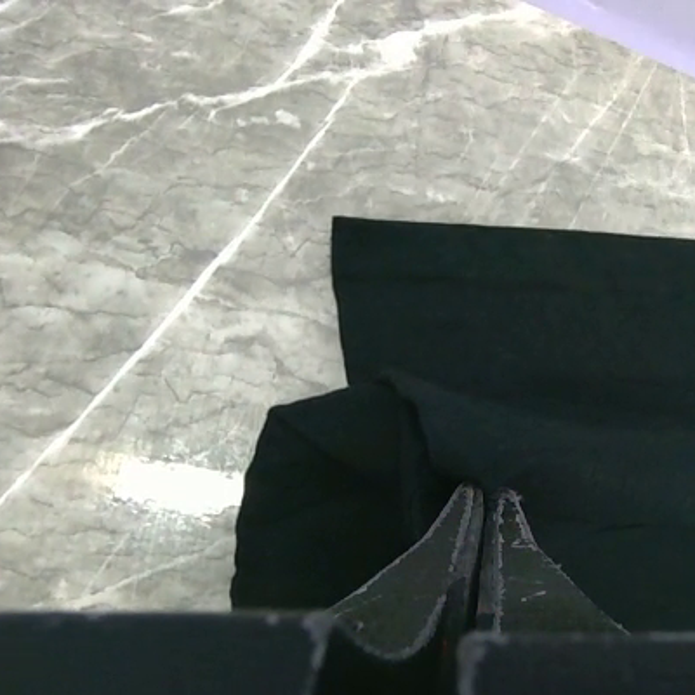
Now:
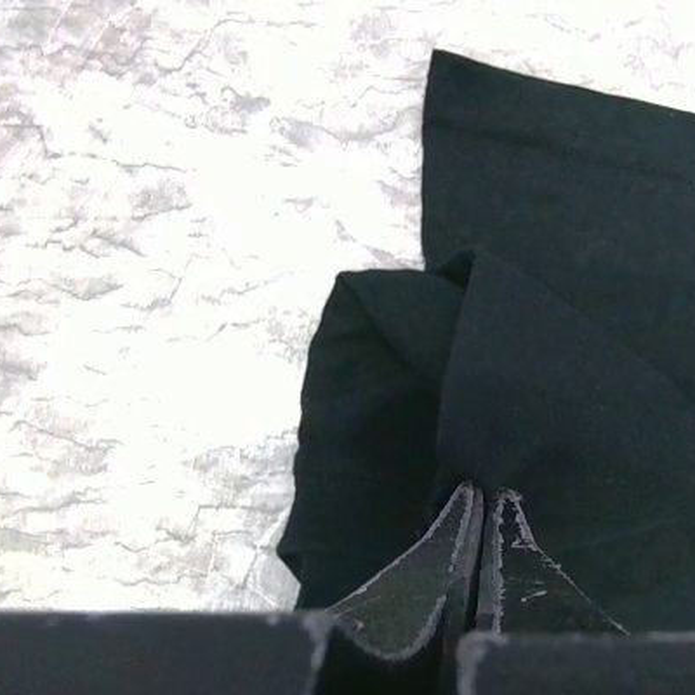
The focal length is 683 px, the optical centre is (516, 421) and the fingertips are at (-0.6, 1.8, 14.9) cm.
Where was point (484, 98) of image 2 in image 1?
[385, 248]
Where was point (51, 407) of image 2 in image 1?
out of view
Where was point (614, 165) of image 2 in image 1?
[506, 288]
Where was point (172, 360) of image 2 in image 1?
[118, 490]
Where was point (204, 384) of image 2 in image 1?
[148, 512]
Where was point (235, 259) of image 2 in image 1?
[180, 395]
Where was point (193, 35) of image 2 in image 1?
[147, 197]
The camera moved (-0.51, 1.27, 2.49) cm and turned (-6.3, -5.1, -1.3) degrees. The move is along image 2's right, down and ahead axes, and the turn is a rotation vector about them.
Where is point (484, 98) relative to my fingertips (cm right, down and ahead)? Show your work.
Match in image 1: (385, 248)
Lens distortion: small
With the camera's turn undone = (385, 248) rotated by (6.3, 5.1, 1.3) degrees = (449, 166)
Shift in y = 166 - 98 = 68 px
Pixels from centre = 166 - 421 = -255 px
Depth = (focal length * move down - pixels from centre * move ahead) / shift = (683 * 1.27 - (-255) * 2.49) / 68 = (867.41 - (-634.95)) / 68 = 1502.36 / 68 = 22.1 cm
Right of the camera = (x - centre x) * depth / focal length = (484 - 516) * 22.1 / 683 = -1.0 cm
Down from the camera = (y - centre y) * depth / focal length = (98 - 421) * 22.1 / 683 = -10.5 cm
Offset = (right, down, depth) - fingertips = (-1.0, -10.5, 22.1) - (-0.6, 1.8, 14.9) = (-0.4, -12.3, 7.2) cm
If I closed now, would that point be between the fingertips? no
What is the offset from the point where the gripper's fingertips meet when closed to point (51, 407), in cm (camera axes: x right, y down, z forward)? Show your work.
Match in image 1: out of view, so can't triangulate
Estimated depth ~ 18.8 cm
Right of the camera ~ -13.0 cm
Down from the camera ~ -0.4 cm
Offset = (right, down, depth) - fingertips = (-13.0, -0.4, 18.8) - (-0.6, 1.8, 14.9) = (-12.4, -2.2, 3.9) cm
If I closed now, would that point be between the fingertips? no
